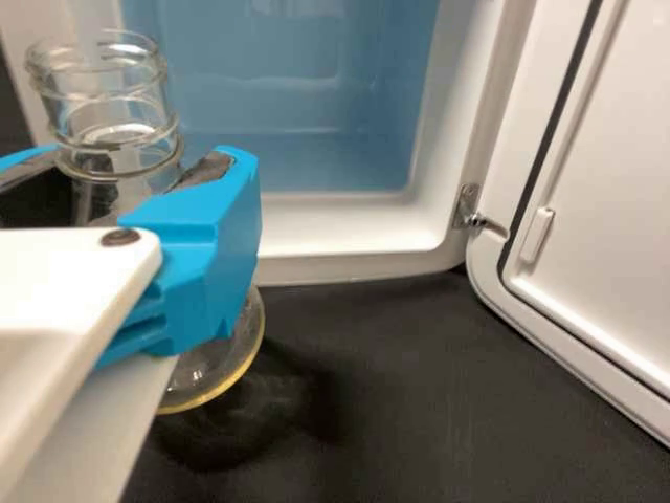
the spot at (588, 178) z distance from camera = 0.231m
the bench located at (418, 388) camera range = 0.254m
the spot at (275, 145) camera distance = 0.435m
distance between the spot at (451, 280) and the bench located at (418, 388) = 0.101m
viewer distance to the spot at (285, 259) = 0.301m
